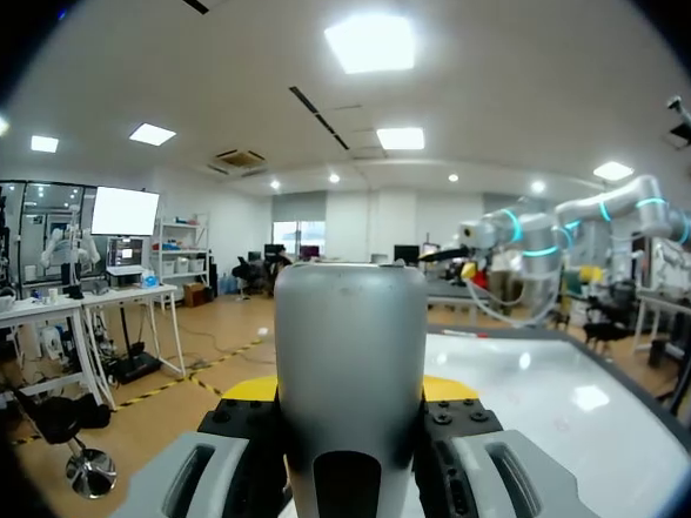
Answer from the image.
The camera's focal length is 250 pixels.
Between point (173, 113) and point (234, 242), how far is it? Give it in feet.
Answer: 11.2 feet
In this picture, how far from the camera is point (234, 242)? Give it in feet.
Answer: 16.9 feet
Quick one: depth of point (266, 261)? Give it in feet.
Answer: 17.0 feet
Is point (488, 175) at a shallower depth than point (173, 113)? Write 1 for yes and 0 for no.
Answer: 0
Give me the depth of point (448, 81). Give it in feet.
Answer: 5.8 feet
